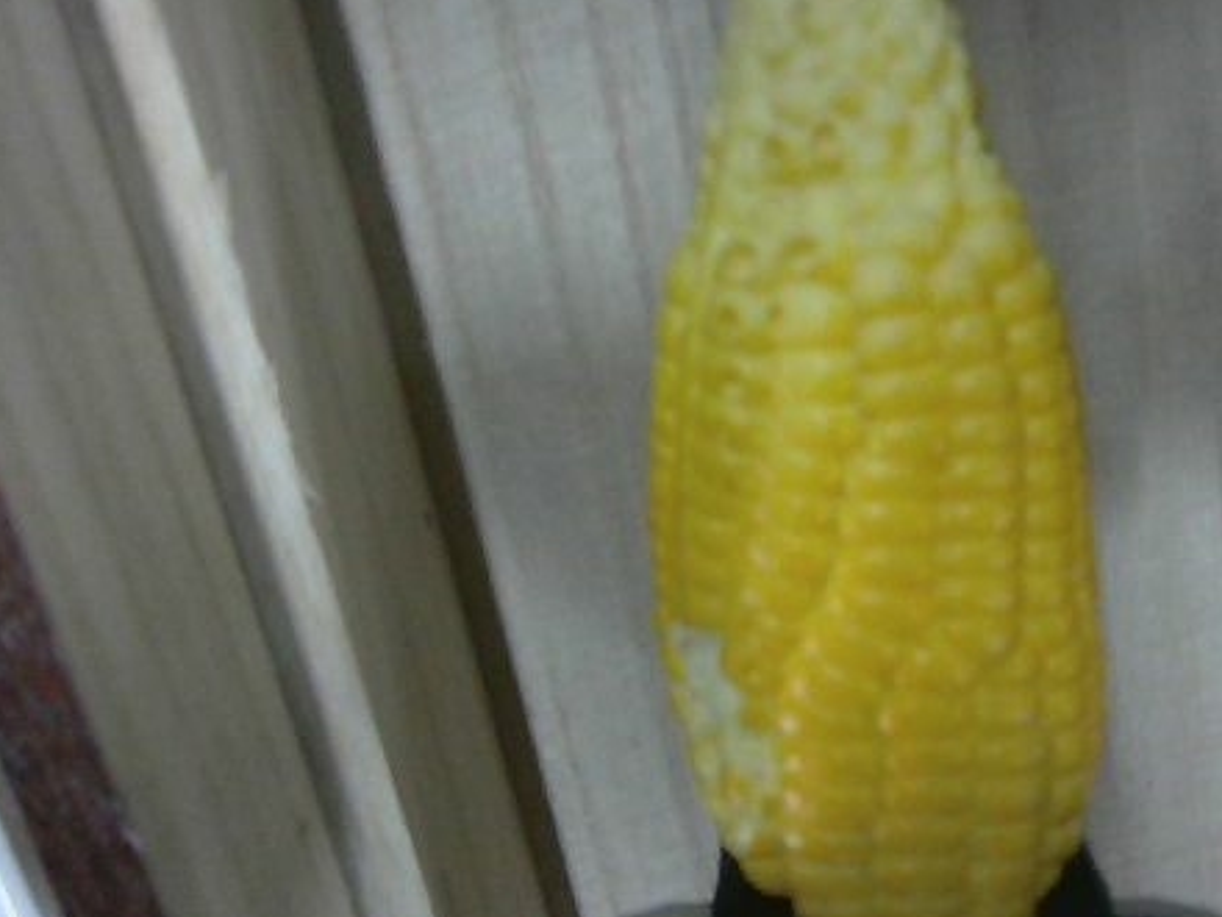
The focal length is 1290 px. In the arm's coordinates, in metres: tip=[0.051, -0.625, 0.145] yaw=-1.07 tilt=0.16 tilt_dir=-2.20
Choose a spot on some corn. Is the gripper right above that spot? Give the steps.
Corn: at (884, 651)
Where the gripper would land: (862, 727)
Gap right in the image ≈ -0.005 m
Gap up in the image ≈ 0.045 m
Image right, in the arm's axes = (cos(yaw), sin(yaw)) = (cos(-1.07), sin(-1.07)) = (0.480, -0.877)
Image up, in the arm's axes = (-sin(yaw), cos(yaw)) = (0.877, 0.480)
Move = gap right × image right + gap up × image up = -0.005 × (0.480, -0.877) + 0.045 × (0.877, 0.480) = (0.037, 0.026) m
New position = tip + move = (0.051, -0.625) + (0.037, 0.026) = (0.088, -0.599) m
Distance to move = √(0.037² + 0.026²) = 0.045 m
Lined up (within 0.02 m)? 0.045 ≥ 0.02, so no
